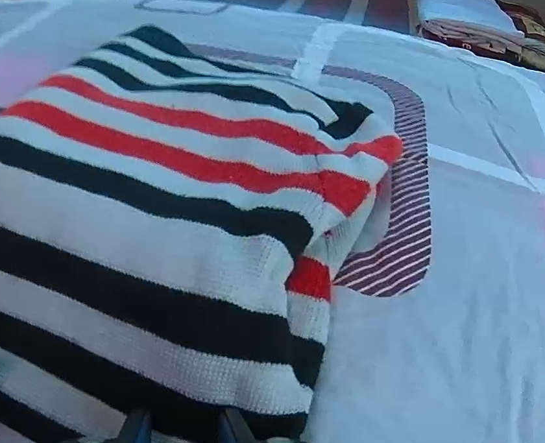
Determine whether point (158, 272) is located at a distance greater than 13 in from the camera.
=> no
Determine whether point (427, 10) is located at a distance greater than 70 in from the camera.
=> no
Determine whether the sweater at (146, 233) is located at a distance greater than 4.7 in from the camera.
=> yes
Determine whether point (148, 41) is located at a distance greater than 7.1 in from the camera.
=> yes
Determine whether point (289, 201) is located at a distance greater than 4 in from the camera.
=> yes
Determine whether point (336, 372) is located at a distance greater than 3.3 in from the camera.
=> yes
